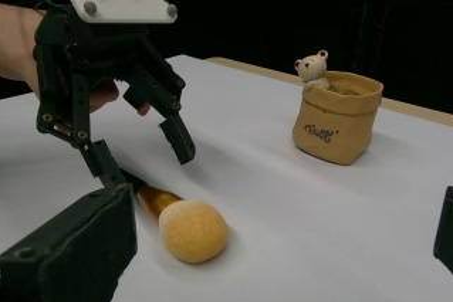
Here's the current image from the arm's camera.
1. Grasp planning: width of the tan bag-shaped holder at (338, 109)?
About 2.9 in
